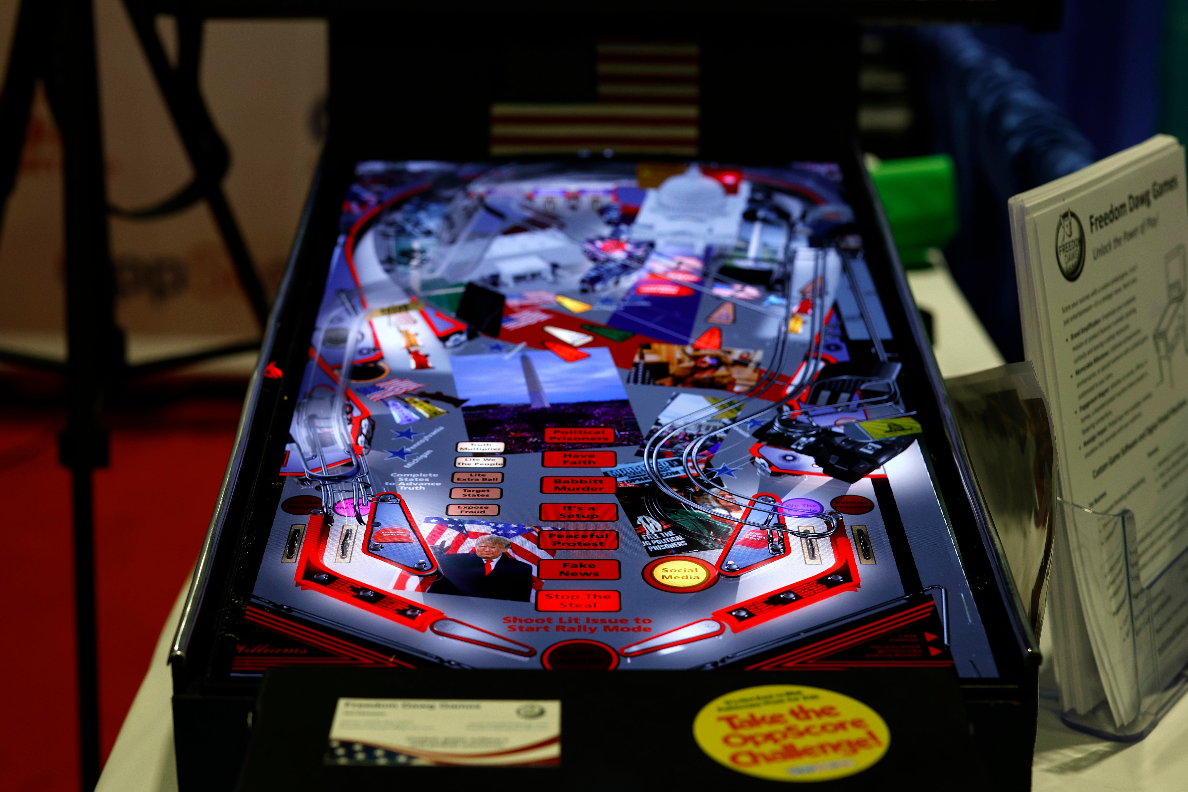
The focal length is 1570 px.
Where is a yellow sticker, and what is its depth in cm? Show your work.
Pixel: (790, 733)
Endpoints: (693, 726), (890, 740)
Span in the image = √((890 − 693)² + (740 − 726)²) = 197 px
True span ≈ 7.6 cm
Distance from the camera = focal length × true span ÷ span in the image = 1570 × 7.6 ÷ 197 = 60.6 cm
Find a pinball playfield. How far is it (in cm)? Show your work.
Pixel: (607, 436)
Endpoints: (292, 418), (922, 454)
Span in the image = √((922 − 292)² + (454 − 418)²) = 631 px
True span ≈ 29.9 cm
Distance from the camera = focal length × true span ÷ span in the image = 1570 × 29.9 ÷ 631 = 74.4 cm
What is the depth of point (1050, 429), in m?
0.691
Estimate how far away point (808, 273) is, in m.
0.861
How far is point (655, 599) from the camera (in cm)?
66.4
